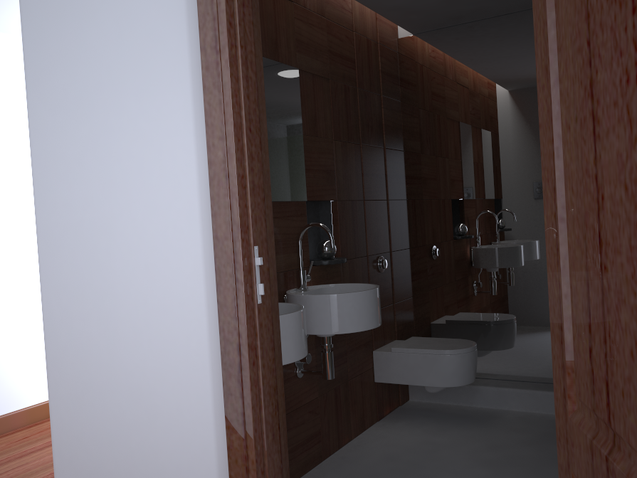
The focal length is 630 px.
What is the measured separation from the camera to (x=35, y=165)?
74.6 inches

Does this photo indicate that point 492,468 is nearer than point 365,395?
Yes

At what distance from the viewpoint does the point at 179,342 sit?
5.40 feet

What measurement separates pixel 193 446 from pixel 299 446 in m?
1.35

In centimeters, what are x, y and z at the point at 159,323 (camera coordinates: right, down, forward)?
(-42, 22, 168)

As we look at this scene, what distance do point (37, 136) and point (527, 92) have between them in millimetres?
2797

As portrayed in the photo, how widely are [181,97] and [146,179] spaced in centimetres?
24

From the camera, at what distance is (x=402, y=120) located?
4.09 metres

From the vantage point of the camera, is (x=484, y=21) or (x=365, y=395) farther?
(x=484, y=21)

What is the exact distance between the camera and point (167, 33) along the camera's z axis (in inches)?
63.1

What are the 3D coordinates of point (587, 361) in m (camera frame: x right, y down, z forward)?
(0.40, 0.18, 0.94)

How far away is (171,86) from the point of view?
1.61 m

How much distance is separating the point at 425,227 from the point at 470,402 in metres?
1.11

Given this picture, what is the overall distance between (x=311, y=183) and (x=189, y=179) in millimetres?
1530

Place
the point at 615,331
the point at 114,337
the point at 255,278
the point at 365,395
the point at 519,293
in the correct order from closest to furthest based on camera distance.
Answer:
the point at 615,331, the point at 255,278, the point at 114,337, the point at 365,395, the point at 519,293

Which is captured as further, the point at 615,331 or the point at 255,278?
the point at 255,278

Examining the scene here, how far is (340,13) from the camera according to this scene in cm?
343

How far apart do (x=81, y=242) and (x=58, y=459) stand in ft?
2.22

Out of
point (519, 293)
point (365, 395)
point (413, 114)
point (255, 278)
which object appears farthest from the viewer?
point (413, 114)

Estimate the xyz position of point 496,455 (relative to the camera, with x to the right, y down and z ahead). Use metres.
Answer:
(0.85, 1.03, 3.02)

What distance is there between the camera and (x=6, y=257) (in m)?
3.90

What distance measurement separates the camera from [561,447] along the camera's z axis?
3.59ft

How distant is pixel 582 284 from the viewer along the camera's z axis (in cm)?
94
